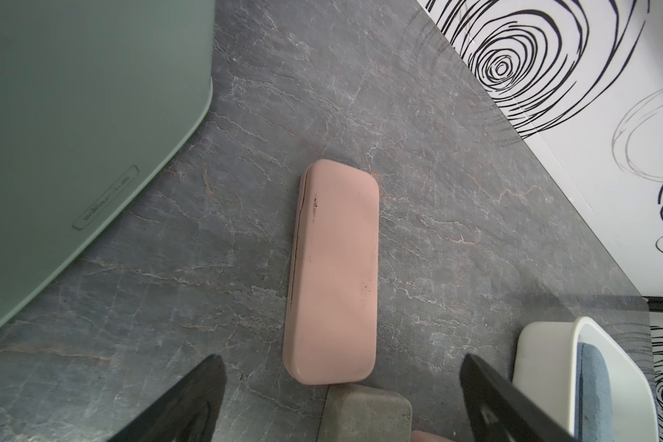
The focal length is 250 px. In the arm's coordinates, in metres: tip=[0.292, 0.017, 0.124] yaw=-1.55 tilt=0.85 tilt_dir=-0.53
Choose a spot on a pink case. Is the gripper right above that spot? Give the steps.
Pink case: at (330, 327)
Going straight down, the gripper lands at: (265, 322)
Error right in the picture ≈ 0.040 m
Error up in the picture ≈ -0.002 m
Picture right, in the arm's axes = (cos(yaw), sin(yaw)) = (cos(-1.55), sin(-1.55)) = (0.021, -1.000)
Picture up, in the arm's axes = (-sin(yaw), cos(yaw)) = (1.000, 0.021)
Move = error right × picture right + error up × picture up = 0.040 × (0.021, -1.000) + (-0.002) × (1.000, 0.021) = (-0.001, -0.040) m
Goal = tip + move = (0.292, 0.017) + (-0.001, -0.040) = (0.291, -0.023) m
Distance to move = √((-0.001)² + (-0.040)²) = 0.040 m
Lined up (within 0.02 m)? 0.040 ≥ 0.02, so no
